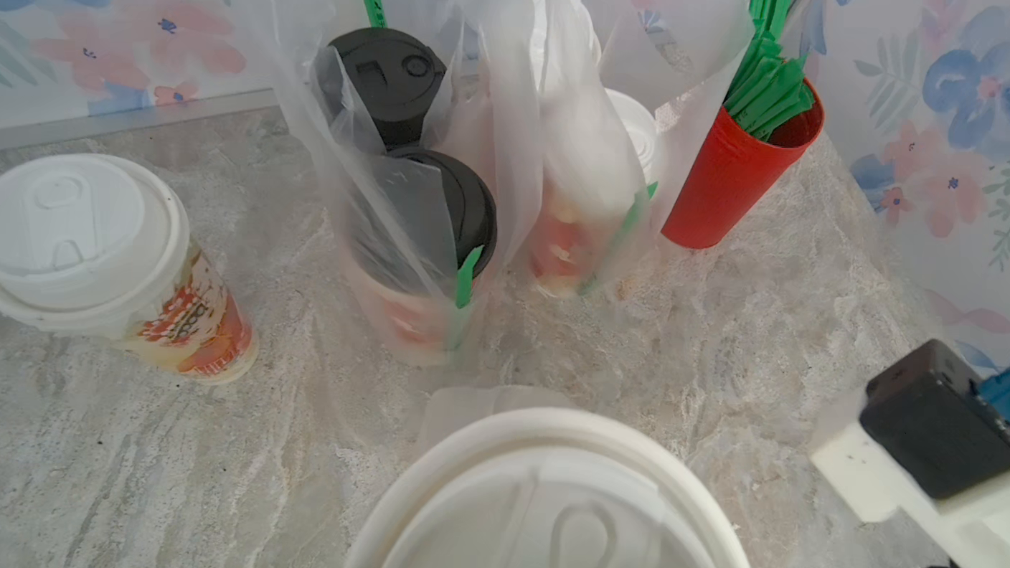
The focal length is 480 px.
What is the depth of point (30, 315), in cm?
22.4
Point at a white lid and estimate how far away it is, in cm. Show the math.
Pixel: (74, 240)
Endpoints: (35, 159), (108, 310)
Apparent size = √((108 - 35)² + (310 - 159)²) = 168 px
Real size ≈ 8.0 cm
Depth = focal length · real size / apparent size = 480 · 8.0 / 168 = 22.9 cm
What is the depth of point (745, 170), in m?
0.423
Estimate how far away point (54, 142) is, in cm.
42.1
